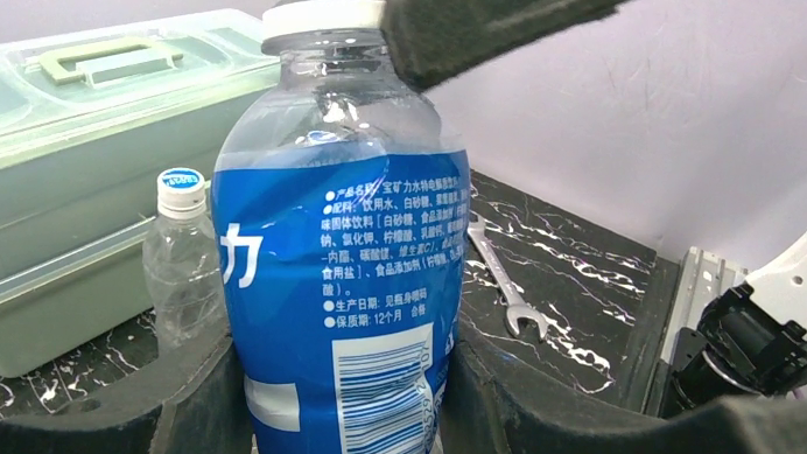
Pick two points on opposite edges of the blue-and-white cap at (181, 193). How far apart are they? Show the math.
Real size ≈ 3.3 cm
Endpoints: (181, 168), (181, 218)
Size in the image = 218 − 168 = 50 px
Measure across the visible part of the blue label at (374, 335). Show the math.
Real size ≈ 4.4 cm
Endpoints: (238, 349), (454, 328)
Size in the image = √((454 − 238)² + (349 − 328)²) = 217 px
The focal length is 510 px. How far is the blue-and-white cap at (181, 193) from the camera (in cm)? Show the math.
Distance = focal length × real size ÷ size in the image = 510 × 3.3 ÷ 50 = 33.7 cm
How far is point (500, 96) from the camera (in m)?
0.778
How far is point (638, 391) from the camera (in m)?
0.525
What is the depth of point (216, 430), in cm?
10.1
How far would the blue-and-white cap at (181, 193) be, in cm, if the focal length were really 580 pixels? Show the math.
Distance = focal length × real size ÷ size in the image = 580 × 3.3 ÷ 50 = 38.3 cm
